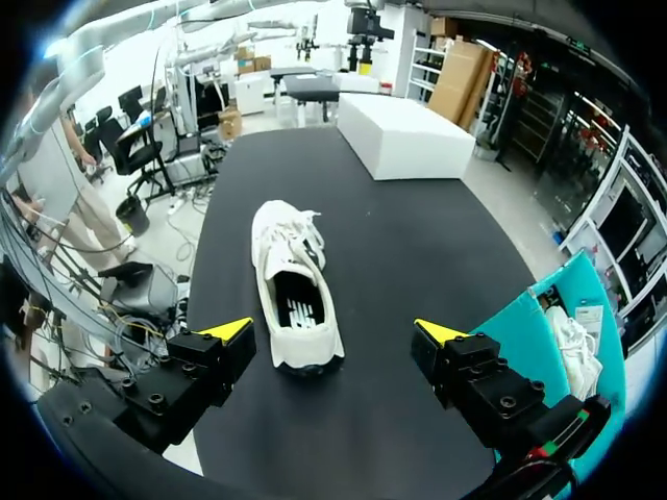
Determine whether the white sneaker near 288,255 is wider than 12 centimetres. Write 1 for yes and 0 for no.
0

Which is closer to where the photo was taken from, the shoebox near 399,140 or the white sneaker near 288,255?
the white sneaker

What's the distance between the white sneaker near 288,255 and the shoebox near 399,140?
approx. 37.3 centimetres

